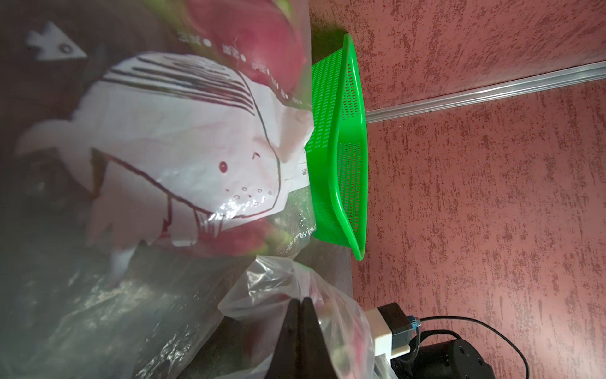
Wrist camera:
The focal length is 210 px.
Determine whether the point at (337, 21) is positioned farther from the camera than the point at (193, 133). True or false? True
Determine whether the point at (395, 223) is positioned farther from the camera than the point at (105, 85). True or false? True
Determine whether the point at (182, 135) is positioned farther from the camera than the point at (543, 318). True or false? False
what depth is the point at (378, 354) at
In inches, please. 8.6
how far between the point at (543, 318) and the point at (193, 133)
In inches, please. 38.5
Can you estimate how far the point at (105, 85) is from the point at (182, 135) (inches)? 1.0
